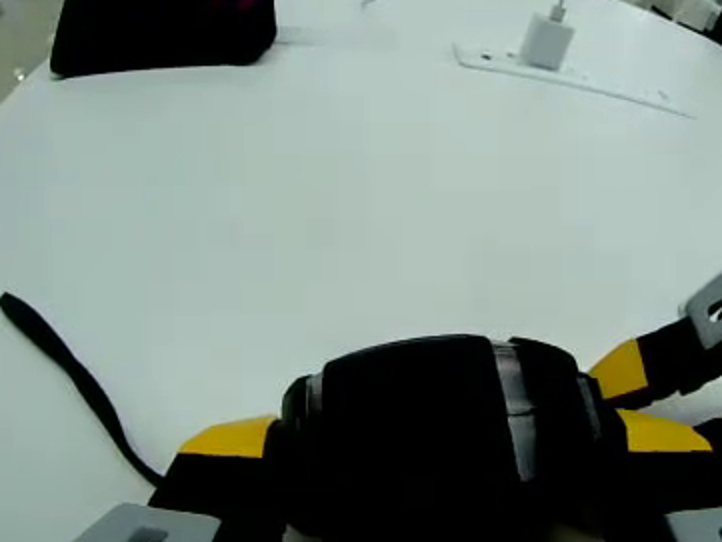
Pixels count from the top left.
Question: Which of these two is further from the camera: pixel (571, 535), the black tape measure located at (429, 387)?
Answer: From the camera's viewpoint, the farther of pixel (571, 535) and the black tape measure located at (429, 387) is pixel (571, 535).

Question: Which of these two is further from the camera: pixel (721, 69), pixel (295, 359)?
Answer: From the camera's viewpoint, the farther of pixel (721, 69) and pixel (295, 359) is pixel (721, 69).

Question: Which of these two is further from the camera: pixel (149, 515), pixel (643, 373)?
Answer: From the camera's viewpoint, the farther of pixel (149, 515) and pixel (643, 373) is pixel (643, 373).

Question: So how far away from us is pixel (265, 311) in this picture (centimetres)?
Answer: The image puts pixel (265, 311) at a depth of 19.3 cm.

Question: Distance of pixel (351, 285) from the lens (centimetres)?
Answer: Pixel (351, 285) is at a depth of 20.3 cm.

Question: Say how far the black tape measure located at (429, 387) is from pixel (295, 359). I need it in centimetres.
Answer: The estimated distance from pixel (295, 359) to the black tape measure located at (429, 387) is 10.8 cm.

